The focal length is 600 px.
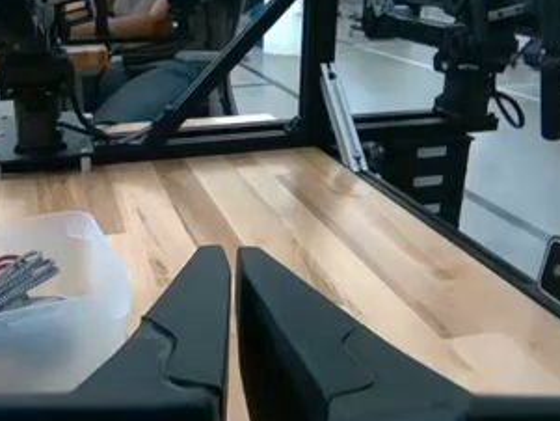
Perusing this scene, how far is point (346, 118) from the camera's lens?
30.20 inches

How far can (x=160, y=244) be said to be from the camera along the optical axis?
54.1cm

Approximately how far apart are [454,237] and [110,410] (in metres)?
0.569

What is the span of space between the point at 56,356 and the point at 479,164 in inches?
121.31

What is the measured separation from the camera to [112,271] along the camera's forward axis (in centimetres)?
37.6

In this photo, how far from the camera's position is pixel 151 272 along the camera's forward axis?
1.620 ft

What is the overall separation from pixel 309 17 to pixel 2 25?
14.86 inches

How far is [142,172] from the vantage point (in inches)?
27.71

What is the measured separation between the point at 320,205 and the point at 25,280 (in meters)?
0.331

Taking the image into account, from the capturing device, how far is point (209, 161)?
2.475 feet

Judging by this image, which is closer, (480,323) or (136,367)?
(136,367)

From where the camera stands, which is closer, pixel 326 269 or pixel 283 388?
pixel 283 388

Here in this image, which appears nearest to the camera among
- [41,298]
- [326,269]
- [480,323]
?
[41,298]

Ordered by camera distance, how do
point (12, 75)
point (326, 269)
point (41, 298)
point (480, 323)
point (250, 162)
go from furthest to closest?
point (250, 162) → point (12, 75) → point (326, 269) → point (480, 323) → point (41, 298)

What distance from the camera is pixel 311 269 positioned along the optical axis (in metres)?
0.516

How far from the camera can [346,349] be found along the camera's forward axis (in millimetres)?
72

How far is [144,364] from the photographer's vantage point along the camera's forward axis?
0.065 metres

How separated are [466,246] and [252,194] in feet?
0.721

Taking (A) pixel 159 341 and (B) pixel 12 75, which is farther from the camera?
(B) pixel 12 75

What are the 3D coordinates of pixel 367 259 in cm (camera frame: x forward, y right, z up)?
(53.5, 7.2, -4.1)

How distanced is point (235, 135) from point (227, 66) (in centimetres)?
11.0

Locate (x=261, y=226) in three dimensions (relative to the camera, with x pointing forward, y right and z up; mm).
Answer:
(588, -20, -15)

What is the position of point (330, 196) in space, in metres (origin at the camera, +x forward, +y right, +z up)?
(0.661, 0.051, 0.016)
